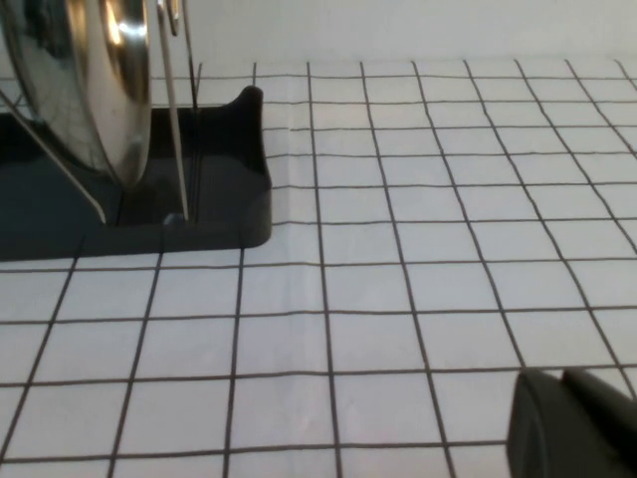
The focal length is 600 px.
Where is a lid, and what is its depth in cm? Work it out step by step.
Position in the image: (101, 81)
Edge pixels: (24, 94), (150, 94)
Apparent span = 150 − 24 = 126 px
Real span ≈ 6.7 cm
Distance from the camera = focal length × real span / apparent span = 600 × 6.7 / 126 = 31.9 cm
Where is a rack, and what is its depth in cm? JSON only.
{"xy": [230, 190], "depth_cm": 41.4}
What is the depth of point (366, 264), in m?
0.361
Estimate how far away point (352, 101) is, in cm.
51.0
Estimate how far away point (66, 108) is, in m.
0.295
